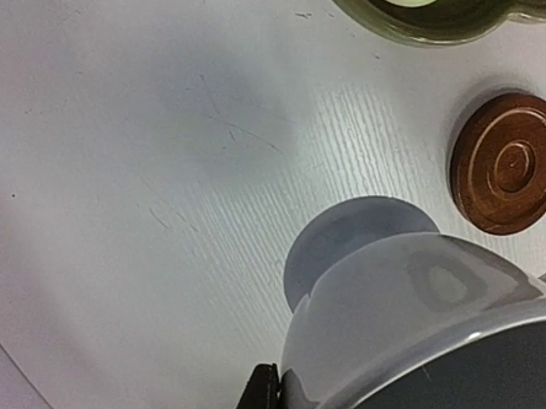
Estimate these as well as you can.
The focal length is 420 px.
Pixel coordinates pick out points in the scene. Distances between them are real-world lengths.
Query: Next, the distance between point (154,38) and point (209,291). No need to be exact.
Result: 0.17 m
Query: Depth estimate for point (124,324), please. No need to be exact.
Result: 0.29 m
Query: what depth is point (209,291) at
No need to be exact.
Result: 0.29 m
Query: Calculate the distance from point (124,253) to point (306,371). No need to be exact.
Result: 0.22 m
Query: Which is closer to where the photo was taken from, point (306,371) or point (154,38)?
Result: point (306,371)
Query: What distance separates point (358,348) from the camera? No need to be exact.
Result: 0.07 m
